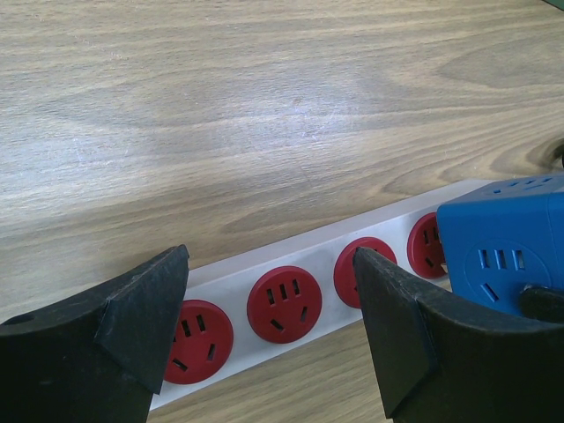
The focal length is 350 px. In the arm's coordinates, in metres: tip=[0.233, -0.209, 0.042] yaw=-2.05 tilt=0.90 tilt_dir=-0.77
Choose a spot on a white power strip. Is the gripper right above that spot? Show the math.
White power strip: pixel (308, 265)
Going straight down, the gripper lands at: (257, 247)
Offset right in the image ≈ 0.021 m
Offset up in the image ≈ -0.007 m
Image right, in the arm's axes = (cos(yaw), sin(yaw)) = (cos(-2.05), sin(-2.05)) = (-0.461, -0.887)
Image up, in the arm's axes = (-sin(yaw), cos(yaw)) = (0.887, -0.461)
Move = offset right × image right + offset up × image up = 0.021 × (-0.461, -0.887) + (-0.007) × (0.887, -0.461) = (-0.016, -0.015) m
Target = tip + move = (0.233, -0.209) + (-0.016, -0.015) = (0.217, -0.224) m
Length of the move = √((-0.016)² + (-0.015)²) = 0.022 m
Lined up (within 0.02 m)? 0.022 ≥ 0.02, so no
